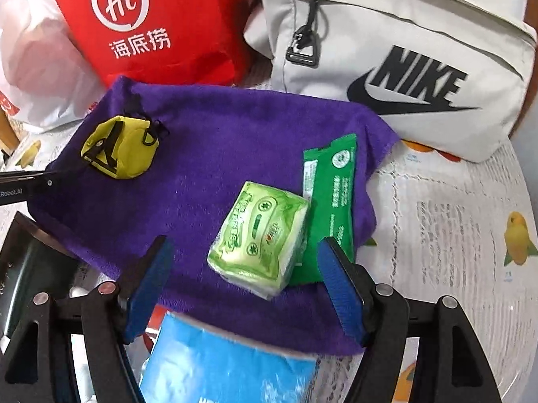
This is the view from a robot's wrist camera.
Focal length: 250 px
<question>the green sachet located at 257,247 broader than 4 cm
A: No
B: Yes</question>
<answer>B</answer>
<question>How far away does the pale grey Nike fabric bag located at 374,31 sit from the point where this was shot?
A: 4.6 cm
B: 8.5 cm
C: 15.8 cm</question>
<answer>C</answer>
